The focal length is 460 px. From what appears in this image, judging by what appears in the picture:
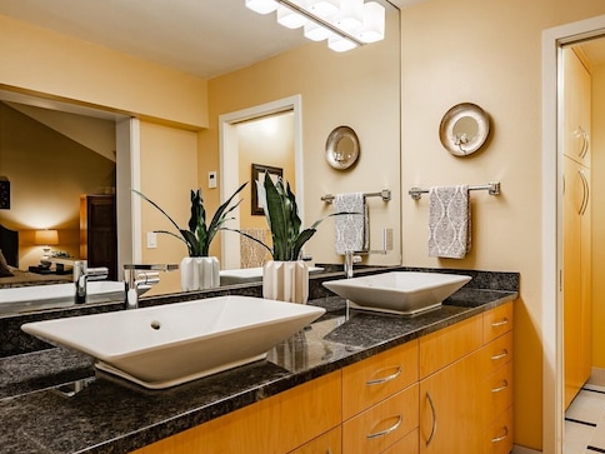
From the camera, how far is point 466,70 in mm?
2232

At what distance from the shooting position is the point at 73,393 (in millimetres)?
895

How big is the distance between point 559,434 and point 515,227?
38.5 inches

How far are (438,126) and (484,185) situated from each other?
0.41m

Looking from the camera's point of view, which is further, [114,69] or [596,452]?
[596,452]

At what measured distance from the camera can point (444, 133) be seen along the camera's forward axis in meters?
2.30

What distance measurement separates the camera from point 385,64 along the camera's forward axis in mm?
2463

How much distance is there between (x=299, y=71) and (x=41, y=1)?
1027 mm

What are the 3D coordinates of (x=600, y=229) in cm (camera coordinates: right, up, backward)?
(214, -2, -310)

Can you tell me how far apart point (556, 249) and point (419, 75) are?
114cm

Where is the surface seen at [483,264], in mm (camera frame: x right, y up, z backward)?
(898, -186, -2190)

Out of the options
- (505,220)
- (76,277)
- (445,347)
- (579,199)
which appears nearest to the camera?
(76,277)

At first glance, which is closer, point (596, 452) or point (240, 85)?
point (240, 85)

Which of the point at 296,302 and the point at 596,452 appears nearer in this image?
the point at 296,302

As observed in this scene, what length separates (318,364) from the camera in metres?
1.02

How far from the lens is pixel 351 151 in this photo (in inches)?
92.3

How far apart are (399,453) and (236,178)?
41.2 inches

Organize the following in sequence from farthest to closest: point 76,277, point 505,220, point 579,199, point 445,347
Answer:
point 579,199, point 505,220, point 445,347, point 76,277

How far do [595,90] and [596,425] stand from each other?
2.26m

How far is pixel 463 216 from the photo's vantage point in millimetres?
2174

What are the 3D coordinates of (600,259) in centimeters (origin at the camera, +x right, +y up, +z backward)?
(214, -23, -310)

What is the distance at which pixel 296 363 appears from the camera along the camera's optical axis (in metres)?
1.05

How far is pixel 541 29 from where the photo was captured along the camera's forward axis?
201cm
